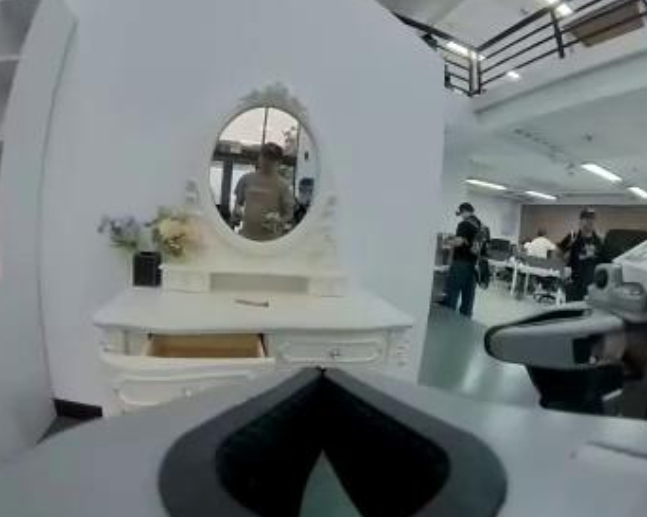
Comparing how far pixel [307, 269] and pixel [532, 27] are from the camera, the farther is pixel [532, 27].
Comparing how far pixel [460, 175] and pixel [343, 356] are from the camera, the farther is pixel [460, 175].
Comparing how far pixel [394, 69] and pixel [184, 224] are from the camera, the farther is pixel [394, 69].
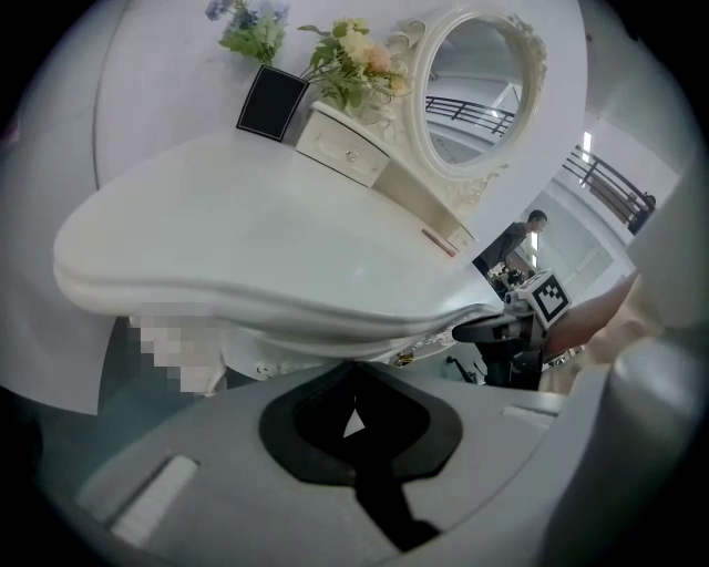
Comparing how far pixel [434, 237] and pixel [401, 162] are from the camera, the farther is pixel [434, 237].
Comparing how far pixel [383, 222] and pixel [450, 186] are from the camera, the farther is pixel [450, 186].
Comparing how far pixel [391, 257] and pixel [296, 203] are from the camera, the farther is pixel [391, 257].
